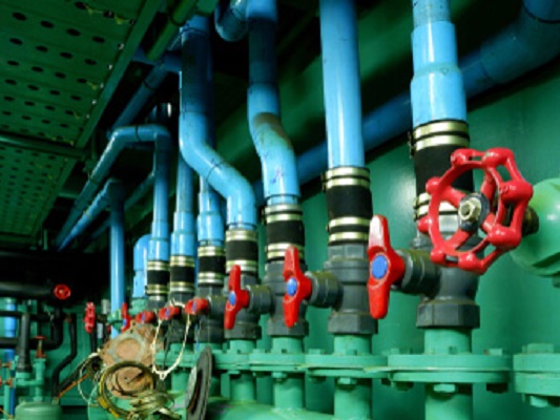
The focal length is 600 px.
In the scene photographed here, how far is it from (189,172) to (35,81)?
0.95m

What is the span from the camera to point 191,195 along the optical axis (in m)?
2.41

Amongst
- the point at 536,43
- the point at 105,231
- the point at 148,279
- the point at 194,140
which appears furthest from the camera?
the point at 105,231

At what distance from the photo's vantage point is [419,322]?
3.05 ft

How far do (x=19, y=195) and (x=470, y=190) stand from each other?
2360 millimetres

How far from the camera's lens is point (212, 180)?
6.08 feet

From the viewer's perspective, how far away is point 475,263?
64 cm

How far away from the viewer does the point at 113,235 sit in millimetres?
3695

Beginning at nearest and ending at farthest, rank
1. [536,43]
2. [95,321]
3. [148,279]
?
[536,43]
[148,279]
[95,321]

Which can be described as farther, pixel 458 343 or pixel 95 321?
pixel 95 321

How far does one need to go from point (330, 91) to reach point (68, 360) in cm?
443

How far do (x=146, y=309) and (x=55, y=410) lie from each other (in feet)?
3.23

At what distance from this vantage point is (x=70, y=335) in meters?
5.22

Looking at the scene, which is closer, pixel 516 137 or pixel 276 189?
pixel 516 137

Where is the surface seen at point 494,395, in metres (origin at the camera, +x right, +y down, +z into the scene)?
(0.44, 0.38, 1.20)

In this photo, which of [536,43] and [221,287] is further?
[221,287]

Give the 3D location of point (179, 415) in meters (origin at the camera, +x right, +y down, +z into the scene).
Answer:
(-0.27, 0.54, 1.58)

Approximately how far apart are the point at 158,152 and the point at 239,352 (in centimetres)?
145

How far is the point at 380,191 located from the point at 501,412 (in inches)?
26.7

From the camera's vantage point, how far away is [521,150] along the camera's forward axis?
1.24m

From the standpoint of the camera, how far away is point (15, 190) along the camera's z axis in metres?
2.66

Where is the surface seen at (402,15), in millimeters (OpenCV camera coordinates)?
(329, -522, 1587)

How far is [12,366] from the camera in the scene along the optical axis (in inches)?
188
